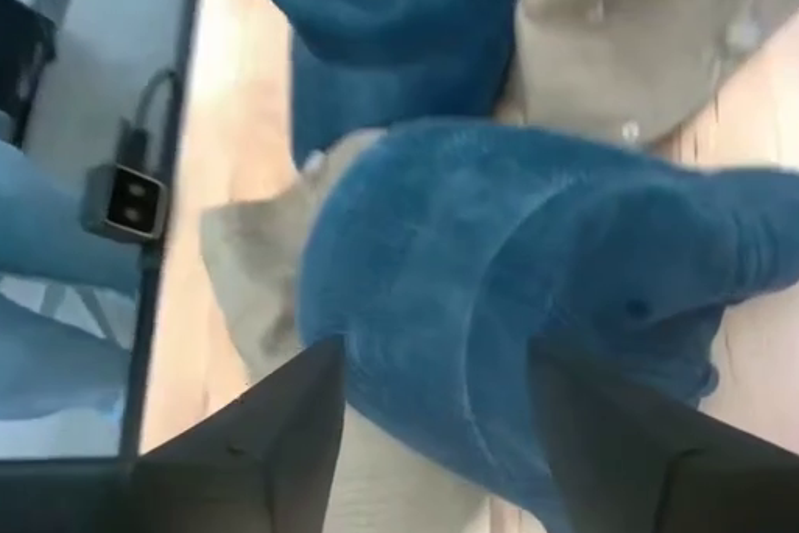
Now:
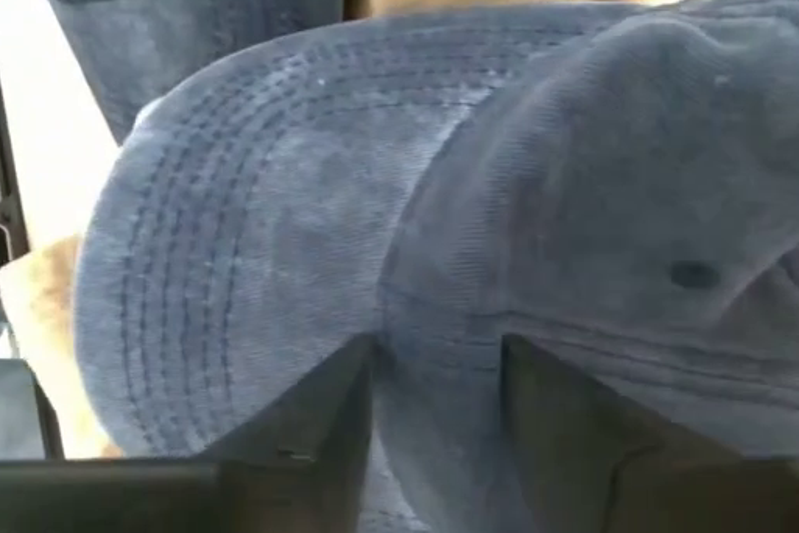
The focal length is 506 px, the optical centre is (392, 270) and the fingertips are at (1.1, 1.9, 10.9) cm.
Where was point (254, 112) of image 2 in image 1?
[442, 153]
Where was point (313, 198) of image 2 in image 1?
[469, 205]
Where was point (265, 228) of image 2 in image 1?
[436, 213]
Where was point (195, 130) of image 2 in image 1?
[407, 153]
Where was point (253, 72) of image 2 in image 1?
[443, 133]
